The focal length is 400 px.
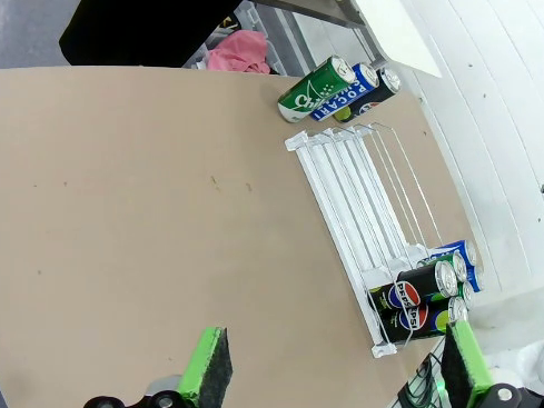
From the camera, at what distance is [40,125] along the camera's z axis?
37.1 cm

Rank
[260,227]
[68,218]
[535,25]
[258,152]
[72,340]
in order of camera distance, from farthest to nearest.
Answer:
1. [535,25]
2. [258,152]
3. [260,227]
4. [68,218]
5. [72,340]

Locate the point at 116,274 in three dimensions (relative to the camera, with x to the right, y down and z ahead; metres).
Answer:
(-0.156, 0.070, 0.381)

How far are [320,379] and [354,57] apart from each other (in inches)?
84.07

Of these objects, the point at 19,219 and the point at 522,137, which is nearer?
the point at 19,219

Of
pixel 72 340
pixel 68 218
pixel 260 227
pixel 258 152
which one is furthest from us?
pixel 258 152

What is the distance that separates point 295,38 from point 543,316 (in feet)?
7.241

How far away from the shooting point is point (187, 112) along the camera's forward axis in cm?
51.4

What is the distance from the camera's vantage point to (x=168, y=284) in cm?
41.7

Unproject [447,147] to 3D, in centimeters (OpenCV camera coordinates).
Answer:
(93.8, -30.5, 200.6)

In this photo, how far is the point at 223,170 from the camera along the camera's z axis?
525 mm

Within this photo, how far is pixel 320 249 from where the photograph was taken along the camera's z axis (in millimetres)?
604

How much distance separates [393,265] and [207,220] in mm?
377

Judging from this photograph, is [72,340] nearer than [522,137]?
Yes

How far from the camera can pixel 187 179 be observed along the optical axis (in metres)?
0.480

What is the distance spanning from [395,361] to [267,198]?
367 mm

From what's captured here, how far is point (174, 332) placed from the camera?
0.401m

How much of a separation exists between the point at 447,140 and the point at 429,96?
10.25 inches

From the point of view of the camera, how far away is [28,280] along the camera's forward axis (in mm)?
317

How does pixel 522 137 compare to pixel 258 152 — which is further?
pixel 522 137

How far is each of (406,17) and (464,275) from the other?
130.1 cm

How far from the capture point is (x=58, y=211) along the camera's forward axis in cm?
35.9

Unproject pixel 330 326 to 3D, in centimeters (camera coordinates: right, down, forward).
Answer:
(8.5, 17.8, 56.4)
